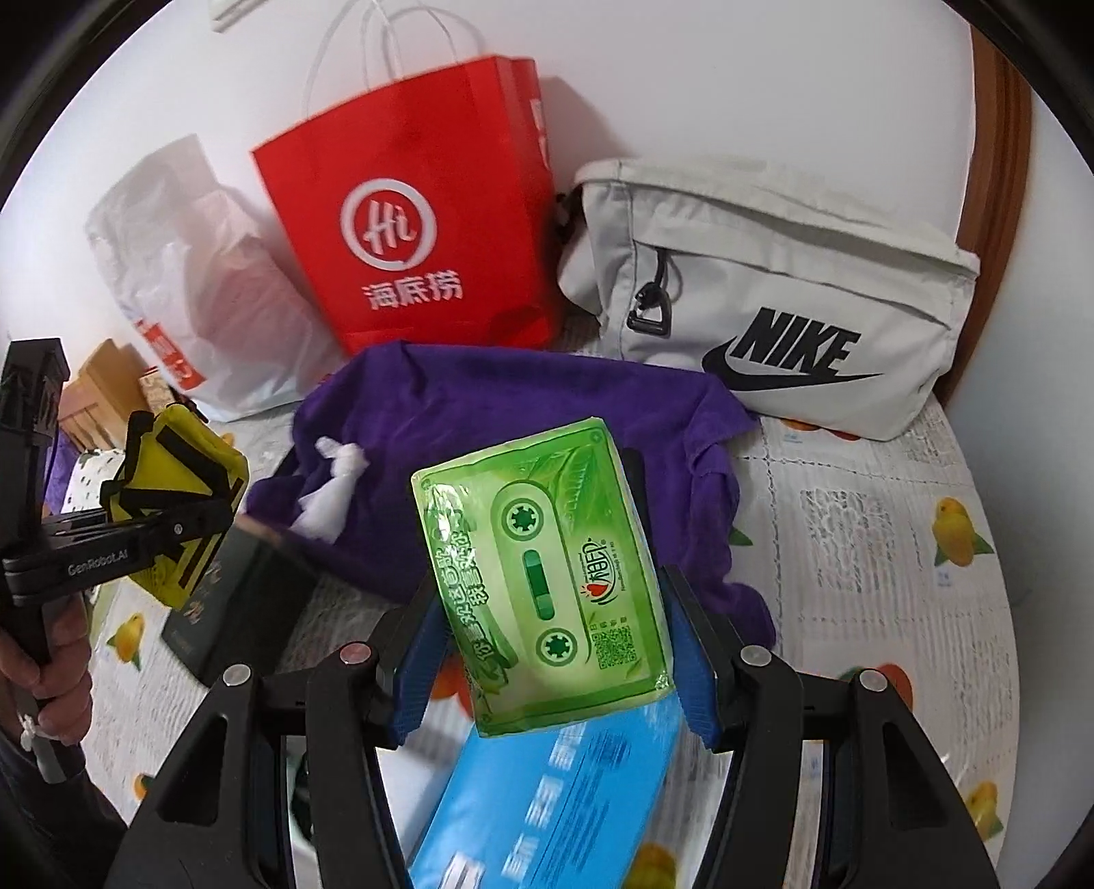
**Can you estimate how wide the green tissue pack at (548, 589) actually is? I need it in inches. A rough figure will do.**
2 in

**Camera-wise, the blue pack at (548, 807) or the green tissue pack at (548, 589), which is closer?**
The green tissue pack

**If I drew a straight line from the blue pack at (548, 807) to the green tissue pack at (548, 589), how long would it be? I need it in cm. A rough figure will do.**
11 cm

